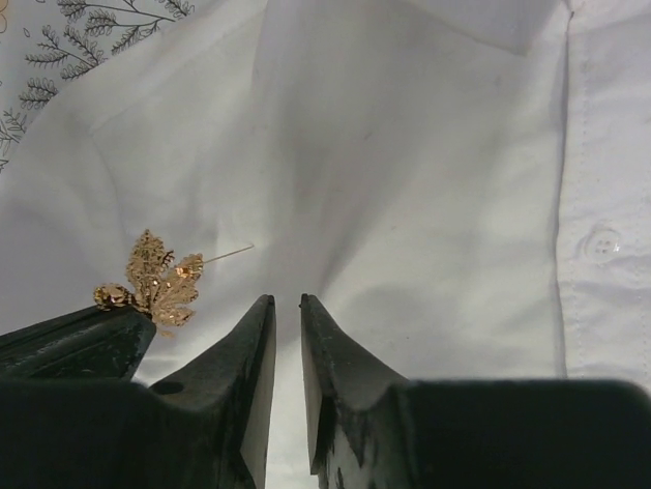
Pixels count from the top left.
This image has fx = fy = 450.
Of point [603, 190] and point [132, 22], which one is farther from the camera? point [132, 22]
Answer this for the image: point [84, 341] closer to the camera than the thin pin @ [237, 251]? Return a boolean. true
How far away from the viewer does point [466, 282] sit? 16.8 cm
